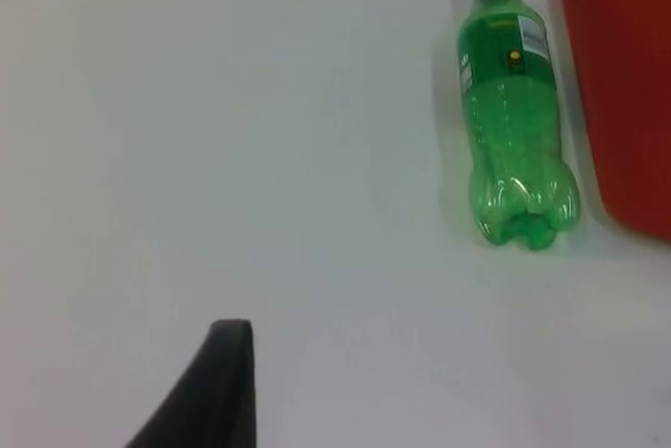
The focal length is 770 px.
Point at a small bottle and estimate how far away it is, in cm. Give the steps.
Pixel: (511, 109)
Edges: (464, 114), (557, 95)
Size in pixels = √((557 − 464)² + (114 − 95)²) = 95 px
Physical size ≈ 5.8 cm
Distance = focal length × physical size ÷ size in pixels = 770 × 5.8 ÷ 95 = 47.0 cm
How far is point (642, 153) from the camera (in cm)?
52.0
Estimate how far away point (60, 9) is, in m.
0.62
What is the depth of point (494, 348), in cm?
43.9
